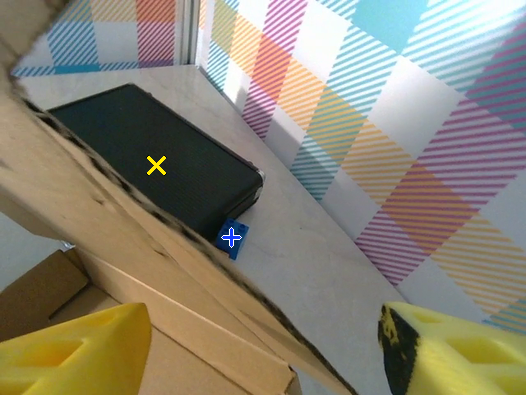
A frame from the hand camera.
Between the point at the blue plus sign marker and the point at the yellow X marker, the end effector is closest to the point at the blue plus sign marker.
